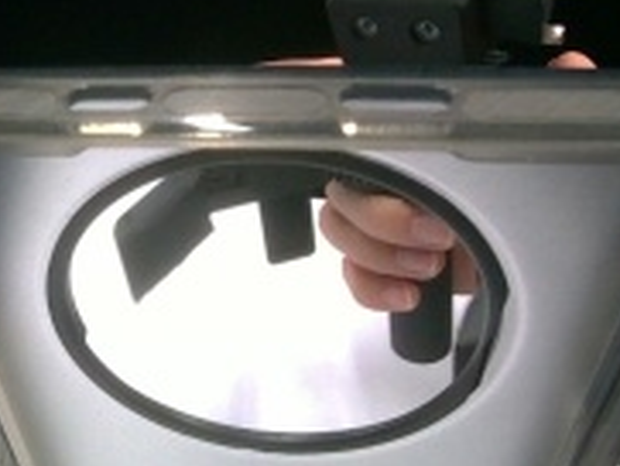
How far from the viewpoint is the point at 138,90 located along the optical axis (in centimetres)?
6.4

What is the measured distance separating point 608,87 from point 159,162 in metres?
0.04

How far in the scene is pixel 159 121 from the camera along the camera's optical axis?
0.205 ft

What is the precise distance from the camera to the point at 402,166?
66mm

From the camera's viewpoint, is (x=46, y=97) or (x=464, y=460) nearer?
(x=46, y=97)

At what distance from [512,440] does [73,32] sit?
4.240ft

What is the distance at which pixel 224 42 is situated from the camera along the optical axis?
1244mm

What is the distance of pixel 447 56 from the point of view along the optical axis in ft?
0.72

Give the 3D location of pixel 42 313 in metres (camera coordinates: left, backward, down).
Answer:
(0.028, -0.074, 0.008)

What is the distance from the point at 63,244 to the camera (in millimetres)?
69

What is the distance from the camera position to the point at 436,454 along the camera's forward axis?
8.7 cm

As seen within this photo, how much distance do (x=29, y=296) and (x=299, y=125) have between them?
0.03m

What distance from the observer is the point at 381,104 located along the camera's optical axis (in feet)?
0.21

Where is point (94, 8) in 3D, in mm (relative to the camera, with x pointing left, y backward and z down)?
(371, -1225, -387)

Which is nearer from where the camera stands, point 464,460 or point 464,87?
point 464,87

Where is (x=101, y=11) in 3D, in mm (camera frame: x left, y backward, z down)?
(359, -1227, -381)

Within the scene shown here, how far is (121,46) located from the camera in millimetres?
1250

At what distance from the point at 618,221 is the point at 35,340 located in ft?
0.19
